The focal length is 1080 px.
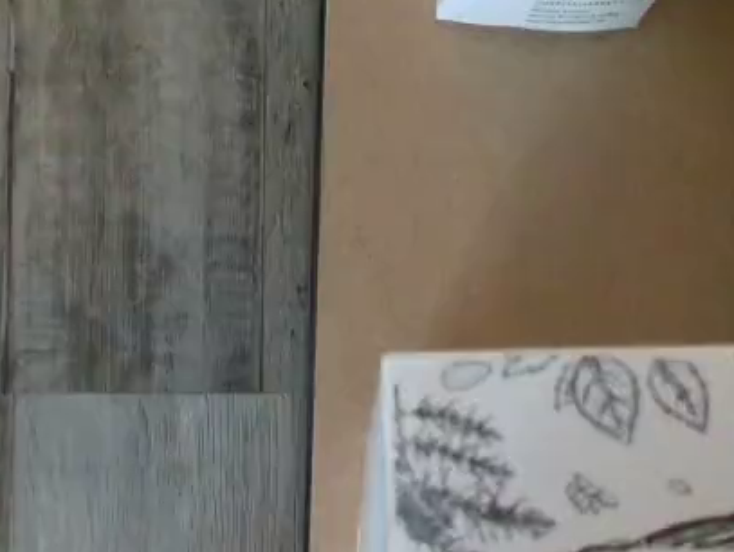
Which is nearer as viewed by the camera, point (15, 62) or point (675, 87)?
point (675, 87)

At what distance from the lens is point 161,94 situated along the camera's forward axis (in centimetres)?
38.4

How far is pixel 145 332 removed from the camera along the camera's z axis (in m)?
0.369

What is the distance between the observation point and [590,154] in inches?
12.23

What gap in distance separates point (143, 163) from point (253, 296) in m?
0.060

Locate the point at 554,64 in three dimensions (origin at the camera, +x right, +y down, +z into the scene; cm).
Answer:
(5.3, -6.0, 31.5)

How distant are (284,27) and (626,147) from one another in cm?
14.0

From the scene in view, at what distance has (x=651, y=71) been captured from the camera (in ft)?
1.037

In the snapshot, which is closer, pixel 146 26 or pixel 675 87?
pixel 675 87

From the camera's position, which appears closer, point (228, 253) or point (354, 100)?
point (354, 100)

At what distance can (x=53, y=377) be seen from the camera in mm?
363

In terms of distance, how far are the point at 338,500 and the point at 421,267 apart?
0.223ft

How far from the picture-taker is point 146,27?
389mm

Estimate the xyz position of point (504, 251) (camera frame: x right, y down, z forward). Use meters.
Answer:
(0.038, -0.007, 0.304)

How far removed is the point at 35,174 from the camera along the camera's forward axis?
0.376 m

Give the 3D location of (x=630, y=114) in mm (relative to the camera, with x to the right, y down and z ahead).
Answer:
(75, -46, 313)

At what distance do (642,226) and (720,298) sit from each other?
0.029 m

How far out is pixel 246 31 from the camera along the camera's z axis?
0.391 metres

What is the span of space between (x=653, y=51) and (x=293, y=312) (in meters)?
0.143

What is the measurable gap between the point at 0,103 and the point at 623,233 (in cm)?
21.7

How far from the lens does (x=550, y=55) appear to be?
12.42 inches
